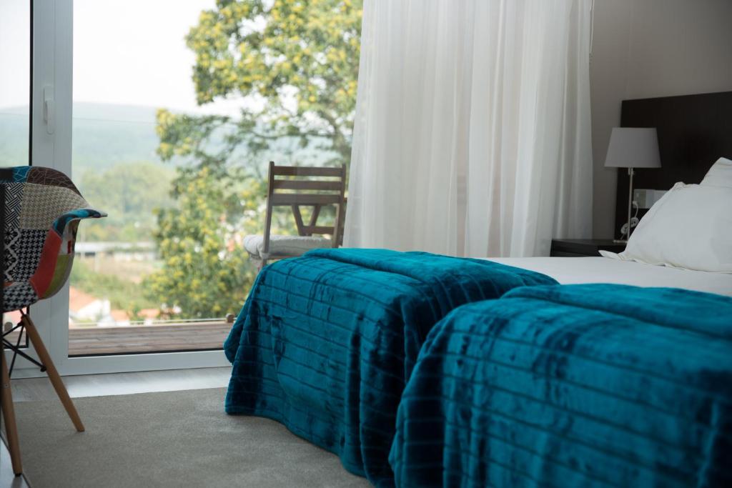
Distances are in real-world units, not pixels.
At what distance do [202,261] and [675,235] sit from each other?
2.18m

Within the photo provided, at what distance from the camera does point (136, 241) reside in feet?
12.4

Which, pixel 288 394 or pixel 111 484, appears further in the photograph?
pixel 288 394

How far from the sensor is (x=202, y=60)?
3.87 meters

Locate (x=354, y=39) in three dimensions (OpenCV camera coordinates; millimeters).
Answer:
(-60, -1048, 4152)

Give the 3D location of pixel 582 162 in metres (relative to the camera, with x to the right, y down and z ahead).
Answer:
(1.23, -0.46, 4.61)

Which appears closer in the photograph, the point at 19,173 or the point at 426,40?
the point at 19,173

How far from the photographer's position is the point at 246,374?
2934 millimetres

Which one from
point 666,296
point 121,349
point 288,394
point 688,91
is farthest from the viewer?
point 688,91

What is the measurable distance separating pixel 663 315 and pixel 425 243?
259cm

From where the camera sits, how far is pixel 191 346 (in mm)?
3934

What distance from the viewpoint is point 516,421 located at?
65.4 inches

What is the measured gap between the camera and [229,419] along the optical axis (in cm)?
290

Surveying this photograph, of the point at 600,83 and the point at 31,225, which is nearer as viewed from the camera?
the point at 31,225

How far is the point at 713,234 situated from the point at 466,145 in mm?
1415

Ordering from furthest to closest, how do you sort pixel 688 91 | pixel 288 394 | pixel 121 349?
1. pixel 688 91
2. pixel 121 349
3. pixel 288 394

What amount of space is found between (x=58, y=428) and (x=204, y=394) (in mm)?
638

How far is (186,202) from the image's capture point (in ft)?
12.7

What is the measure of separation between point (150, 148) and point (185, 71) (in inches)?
15.8

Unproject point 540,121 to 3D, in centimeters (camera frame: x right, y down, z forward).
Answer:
(95, -67, 442)

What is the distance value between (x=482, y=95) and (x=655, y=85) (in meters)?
1.11

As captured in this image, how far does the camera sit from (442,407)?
6.15 feet

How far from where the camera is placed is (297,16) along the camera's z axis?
4.02m
